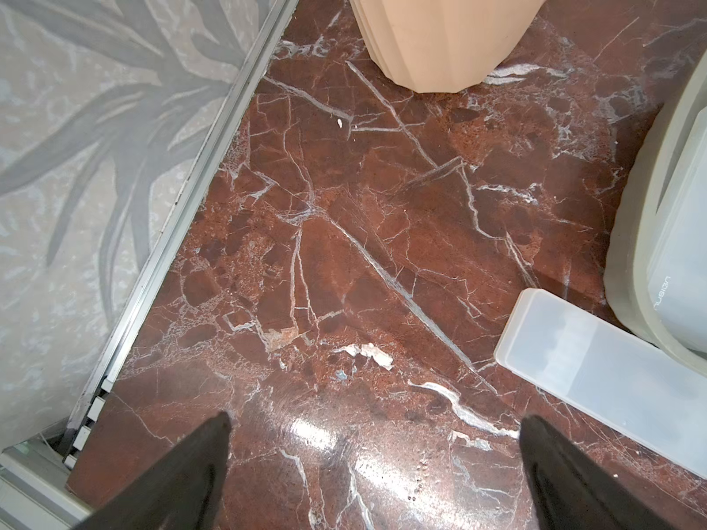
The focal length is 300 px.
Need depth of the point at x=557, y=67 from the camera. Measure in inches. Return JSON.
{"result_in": 10.8}
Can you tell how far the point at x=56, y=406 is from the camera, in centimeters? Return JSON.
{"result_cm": 34.3}
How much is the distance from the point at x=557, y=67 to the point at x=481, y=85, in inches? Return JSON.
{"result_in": 2.9}
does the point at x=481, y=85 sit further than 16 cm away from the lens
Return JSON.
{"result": true}
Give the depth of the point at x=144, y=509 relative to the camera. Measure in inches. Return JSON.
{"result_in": 2.6}
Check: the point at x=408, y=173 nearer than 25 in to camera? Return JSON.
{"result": true}
